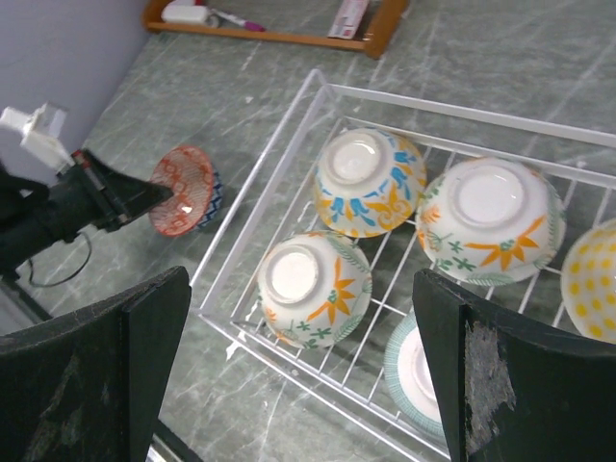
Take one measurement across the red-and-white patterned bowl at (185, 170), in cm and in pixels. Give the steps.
True size ≈ 11.7 cm
Opposite edges: (183, 234), (185, 146)
Size in pixels = √((185 − 183)² + (234 − 146)²) = 88 px
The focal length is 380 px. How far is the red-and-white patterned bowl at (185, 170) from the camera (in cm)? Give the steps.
Depth = focal length × true size / size in pixels = 380 × 11.7 / 88 = 50.5 cm
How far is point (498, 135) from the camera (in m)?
0.41
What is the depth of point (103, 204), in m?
0.43
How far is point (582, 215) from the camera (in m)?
0.35
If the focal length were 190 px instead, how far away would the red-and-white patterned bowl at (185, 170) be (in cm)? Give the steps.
Depth = focal length × true size / size in pixels = 190 × 11.7 / 88 = 25.3 cm
